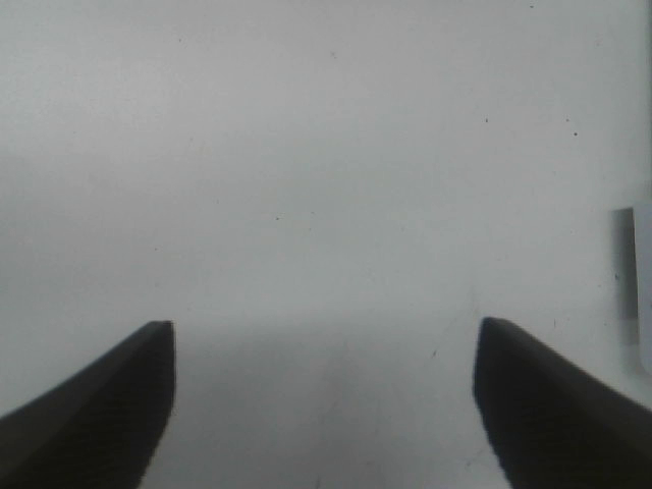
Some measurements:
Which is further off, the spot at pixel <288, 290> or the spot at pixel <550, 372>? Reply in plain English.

The spot at pixel <288, 290> is further.

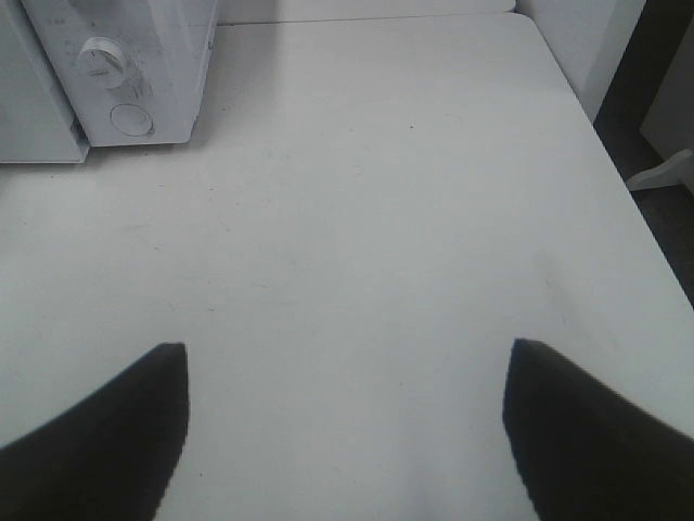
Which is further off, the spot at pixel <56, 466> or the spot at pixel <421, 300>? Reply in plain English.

The spot at pixel <421, 300> is further.

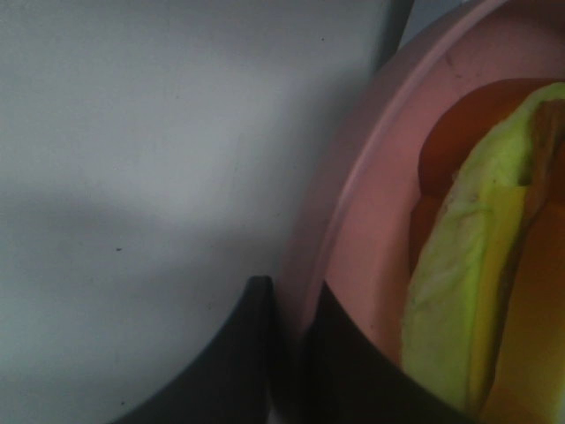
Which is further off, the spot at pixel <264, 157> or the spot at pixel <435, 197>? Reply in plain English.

The spot at pixel <264, 157> is further.

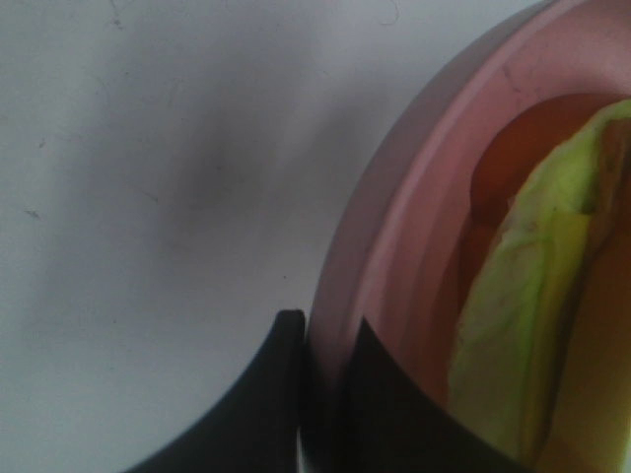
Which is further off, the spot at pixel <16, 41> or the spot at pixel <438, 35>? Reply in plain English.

The spot at pixel <438, 35> is further.

